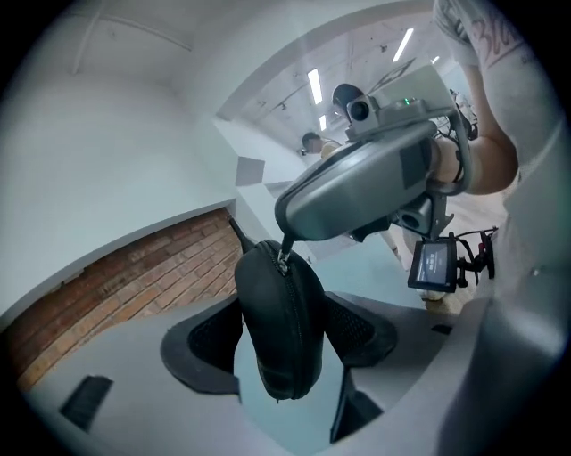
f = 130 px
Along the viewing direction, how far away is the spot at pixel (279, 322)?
8.2 centimeters
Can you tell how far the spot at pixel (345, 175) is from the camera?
4.9 centimeters
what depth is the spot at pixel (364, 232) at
11.5 centimeters
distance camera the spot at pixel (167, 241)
56.2 centimeters
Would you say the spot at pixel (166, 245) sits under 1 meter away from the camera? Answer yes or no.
yes
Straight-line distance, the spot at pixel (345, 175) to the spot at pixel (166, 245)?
80.7 centimeters
